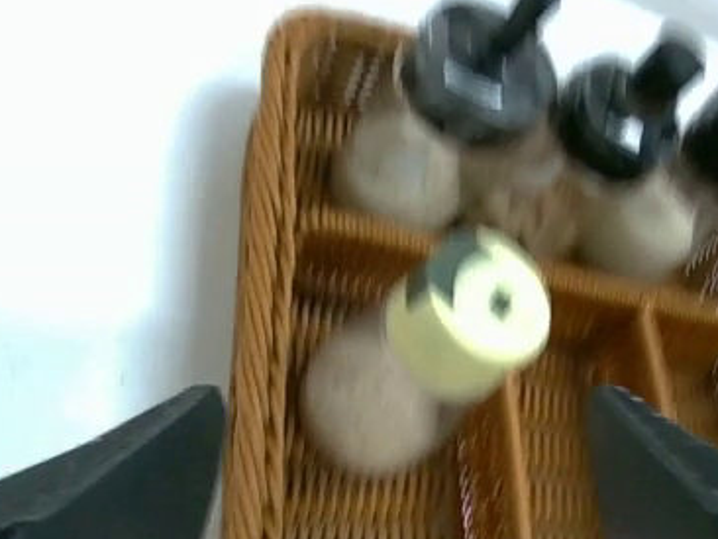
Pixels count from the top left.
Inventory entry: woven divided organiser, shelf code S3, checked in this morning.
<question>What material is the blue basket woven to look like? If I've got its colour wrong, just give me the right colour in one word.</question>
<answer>Brown</answer>
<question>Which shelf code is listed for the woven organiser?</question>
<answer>Shelf code S3</answer>
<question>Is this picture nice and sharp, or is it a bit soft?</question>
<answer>It's quite soft and blurry, with a very bright surface on the left.</answer>
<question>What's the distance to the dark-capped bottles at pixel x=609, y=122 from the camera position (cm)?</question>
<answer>About 32.0 centimetres from the camera.</answer>
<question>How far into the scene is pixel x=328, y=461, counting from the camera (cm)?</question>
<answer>Its depth is about 31.1 centimetres.</answer>
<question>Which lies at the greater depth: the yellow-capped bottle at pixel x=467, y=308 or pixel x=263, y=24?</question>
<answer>Looks like pixel x=263, y=24.</answer>
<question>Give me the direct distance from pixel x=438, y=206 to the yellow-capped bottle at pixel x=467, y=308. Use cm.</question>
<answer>~13.5 centimetres</answer>
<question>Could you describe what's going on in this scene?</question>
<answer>A woven container with several compartments sits on a bright white surface, holding some pale, rounded items with caps or tops. One has a pale yellow top, while those along the upper edge have black ones. Two dark gripper fingers reach in from the lower left and right.</answer>
